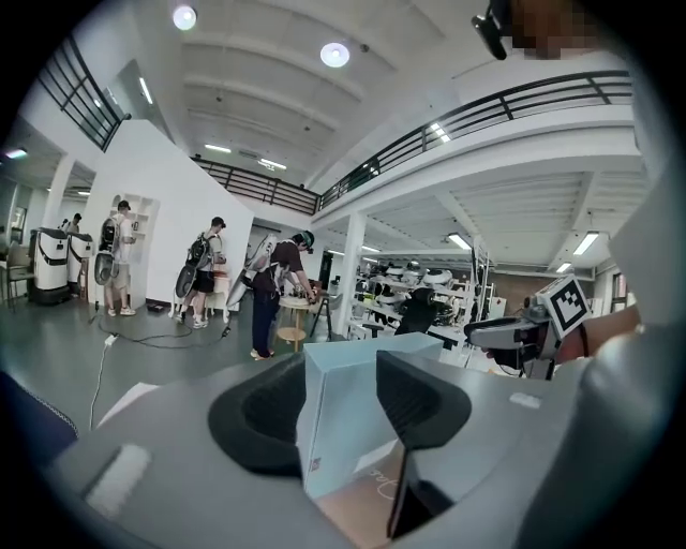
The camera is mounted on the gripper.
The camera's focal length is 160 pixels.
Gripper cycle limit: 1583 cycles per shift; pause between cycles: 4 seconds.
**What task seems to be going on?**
A gripper seems to be picking up or handling a light blue box.

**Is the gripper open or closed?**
The gripper is partly open, with its jaws on either side of an object.

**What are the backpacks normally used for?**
Carrying things on the back

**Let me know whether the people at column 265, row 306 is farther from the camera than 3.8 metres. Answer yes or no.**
No.

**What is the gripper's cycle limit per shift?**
The gripper's limit is 1583 cycles per shift.

